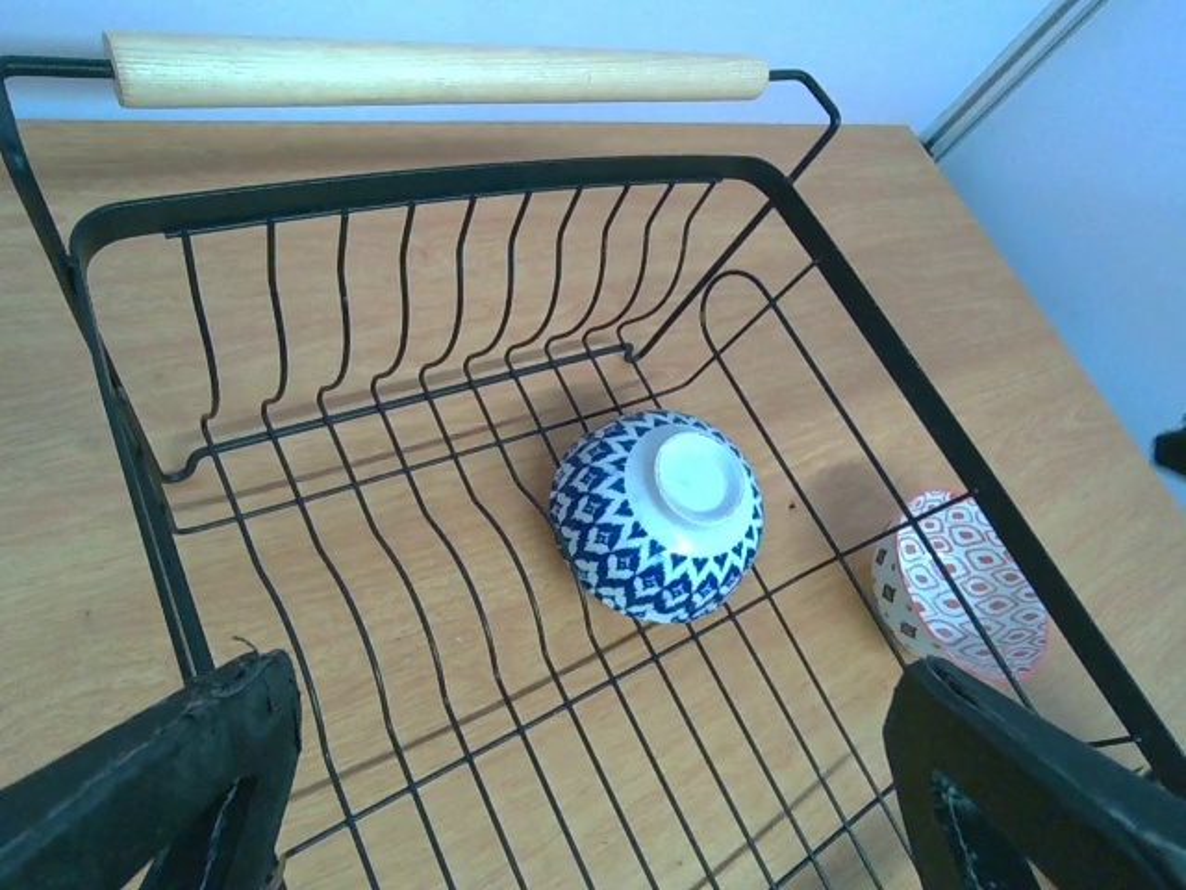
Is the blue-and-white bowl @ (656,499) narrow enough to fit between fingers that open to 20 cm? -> yep
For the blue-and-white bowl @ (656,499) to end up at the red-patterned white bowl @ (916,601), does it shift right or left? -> right
